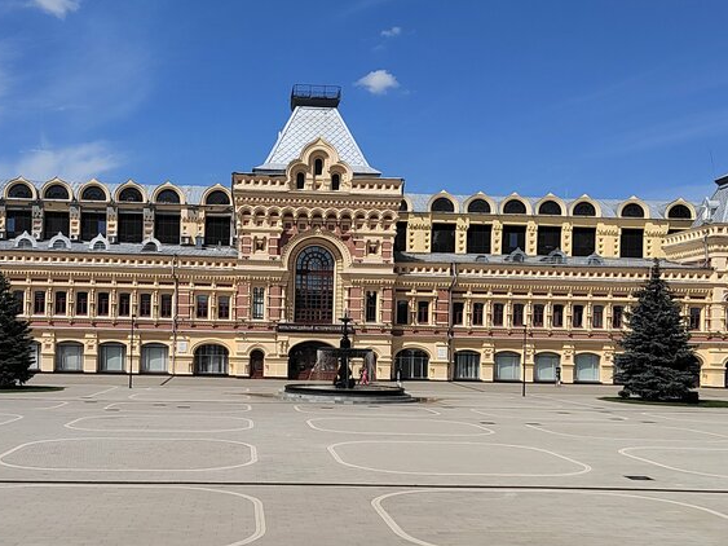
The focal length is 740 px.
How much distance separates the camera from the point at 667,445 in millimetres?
25399

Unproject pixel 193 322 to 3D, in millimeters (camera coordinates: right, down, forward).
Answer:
(-13367, 3918, 57006)

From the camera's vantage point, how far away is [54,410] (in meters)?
29.9

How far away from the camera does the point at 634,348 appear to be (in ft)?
154

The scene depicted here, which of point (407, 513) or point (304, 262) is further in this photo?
point (304, 262)

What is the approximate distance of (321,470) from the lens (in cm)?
1798

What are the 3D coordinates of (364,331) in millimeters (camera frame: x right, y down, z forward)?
(-85, 4632, 57729)

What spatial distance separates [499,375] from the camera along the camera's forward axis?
202ft

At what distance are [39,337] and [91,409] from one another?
28.2m

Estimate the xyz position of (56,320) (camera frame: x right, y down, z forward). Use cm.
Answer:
(-2392, 366, 5572)

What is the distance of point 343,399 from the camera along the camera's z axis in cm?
3917

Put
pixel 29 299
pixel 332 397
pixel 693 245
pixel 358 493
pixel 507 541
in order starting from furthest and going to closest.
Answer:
1. pixel 693 245
2. pixel 29 299
3. pixel 332 397
4. pixel 358 493
5. pixel 507 541

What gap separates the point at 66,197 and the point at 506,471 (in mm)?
56941

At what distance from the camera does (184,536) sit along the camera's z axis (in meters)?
11.4

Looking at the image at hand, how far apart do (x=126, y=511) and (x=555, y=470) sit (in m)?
11.2

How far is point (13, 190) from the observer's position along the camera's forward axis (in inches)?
2541

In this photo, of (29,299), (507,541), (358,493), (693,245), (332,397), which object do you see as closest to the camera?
(507,541)

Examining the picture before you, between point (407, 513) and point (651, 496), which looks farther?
point (651, 496)

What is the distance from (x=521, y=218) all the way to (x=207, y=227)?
28588 mm

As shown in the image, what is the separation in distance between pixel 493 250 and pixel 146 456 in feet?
172

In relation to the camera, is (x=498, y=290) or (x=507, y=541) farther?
(x=498, y=290)

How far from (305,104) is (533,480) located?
167 ft

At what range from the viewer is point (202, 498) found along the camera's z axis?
14.2 metres
